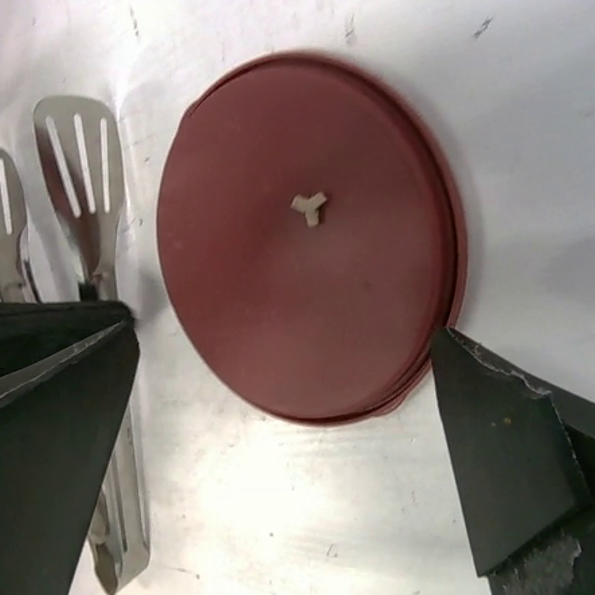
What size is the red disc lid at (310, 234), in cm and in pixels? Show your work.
Real size ≈ 13.5 cm
Endpoints: (310, 55), (310, 421)
Apparent size = 421 - 55 = 366 px
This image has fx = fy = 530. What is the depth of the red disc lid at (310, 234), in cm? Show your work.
Depth = focal length · real size / apparent size = 530 · 13.5 / 366 = 19.5 cm
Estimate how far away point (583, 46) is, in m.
0.141
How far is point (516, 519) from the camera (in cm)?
9.2
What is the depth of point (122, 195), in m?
0.265
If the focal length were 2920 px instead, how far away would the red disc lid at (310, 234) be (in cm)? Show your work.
Depth = focal length · real size / apparent size = 2920 · 13.5 / 366 = 107.7 cm
